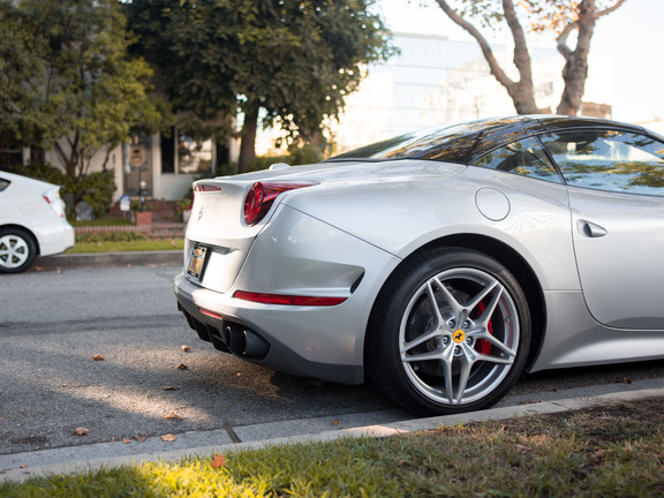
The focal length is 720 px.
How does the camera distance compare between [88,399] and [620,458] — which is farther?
[88,399]

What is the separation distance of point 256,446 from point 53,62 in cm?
1491

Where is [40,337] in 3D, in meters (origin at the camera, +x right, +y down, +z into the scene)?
(-2.21, 0.67, 5.48)

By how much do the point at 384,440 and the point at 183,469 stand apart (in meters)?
0.81

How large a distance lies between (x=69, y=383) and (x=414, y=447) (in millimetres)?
2370

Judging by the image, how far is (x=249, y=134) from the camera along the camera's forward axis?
19.4 metres

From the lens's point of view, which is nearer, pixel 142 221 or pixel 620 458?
pixel 620 458

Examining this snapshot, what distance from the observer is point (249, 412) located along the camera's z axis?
3.75 meters

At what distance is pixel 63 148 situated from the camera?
58.4 ft

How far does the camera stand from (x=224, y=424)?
141 inches

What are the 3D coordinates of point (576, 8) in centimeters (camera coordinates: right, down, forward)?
(506, -496, 1487)

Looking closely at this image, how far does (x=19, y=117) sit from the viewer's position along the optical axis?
15196 millimetres

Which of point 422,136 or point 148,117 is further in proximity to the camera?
point 148,117

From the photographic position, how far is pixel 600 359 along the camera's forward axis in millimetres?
3800

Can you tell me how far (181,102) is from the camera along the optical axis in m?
17.7

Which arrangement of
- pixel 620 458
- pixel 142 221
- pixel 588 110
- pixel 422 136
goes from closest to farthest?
pixel 620 458 → pixel 422 136 → pixel 142 221 → pixel 588 110

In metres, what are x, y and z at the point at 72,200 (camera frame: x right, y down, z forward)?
(-6.16, -1.16, 17.14)

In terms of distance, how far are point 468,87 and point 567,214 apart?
6414 centimetres

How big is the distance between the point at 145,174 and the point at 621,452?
63.4 ft

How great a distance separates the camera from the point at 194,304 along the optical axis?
379 cm

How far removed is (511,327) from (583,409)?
1.70 ft

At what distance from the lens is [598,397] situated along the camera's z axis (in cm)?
351

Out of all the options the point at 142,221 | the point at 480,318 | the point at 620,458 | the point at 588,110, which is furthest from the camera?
the point at 588,110
